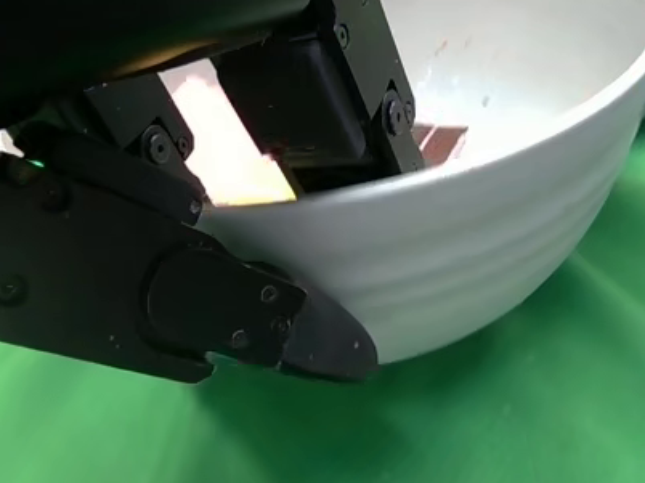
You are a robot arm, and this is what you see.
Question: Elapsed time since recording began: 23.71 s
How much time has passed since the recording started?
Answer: 23.71 s

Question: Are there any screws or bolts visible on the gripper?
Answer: Yes

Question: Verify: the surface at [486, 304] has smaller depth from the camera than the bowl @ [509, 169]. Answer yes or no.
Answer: no

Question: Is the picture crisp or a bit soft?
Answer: A bit soft

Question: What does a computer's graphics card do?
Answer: It processes and renders the images shown on a display.

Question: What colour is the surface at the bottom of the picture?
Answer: Green

